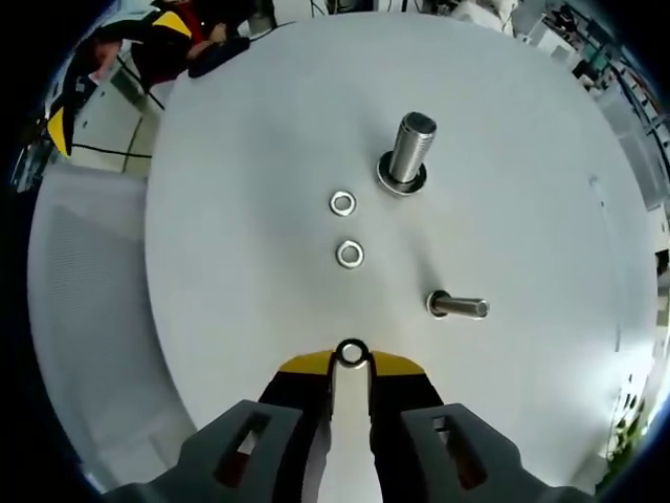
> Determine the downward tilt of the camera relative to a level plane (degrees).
Approximately 79 deg.
